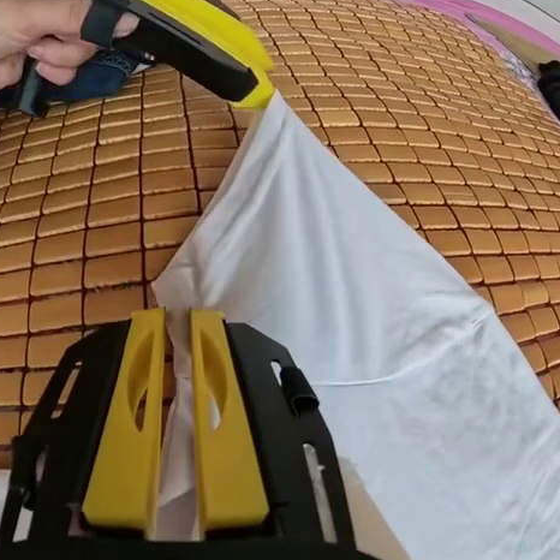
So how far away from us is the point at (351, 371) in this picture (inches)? 6.4
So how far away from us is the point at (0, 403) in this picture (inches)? 5.1
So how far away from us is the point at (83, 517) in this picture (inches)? 1.8
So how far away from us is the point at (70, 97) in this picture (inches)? 9.3
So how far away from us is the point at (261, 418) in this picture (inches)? 3.0
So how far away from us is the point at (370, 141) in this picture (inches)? 10.6
